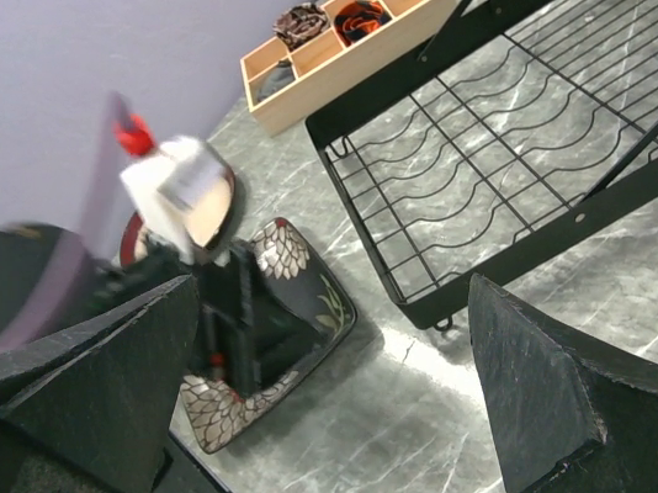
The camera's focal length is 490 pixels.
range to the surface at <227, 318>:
30.3cm
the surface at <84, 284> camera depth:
22.5cm
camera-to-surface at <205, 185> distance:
29.5cm
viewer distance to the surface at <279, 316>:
32.4cm
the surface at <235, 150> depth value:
73.1cm
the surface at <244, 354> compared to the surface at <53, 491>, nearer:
the surface at <53, 491>
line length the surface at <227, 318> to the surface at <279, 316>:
3.7cm
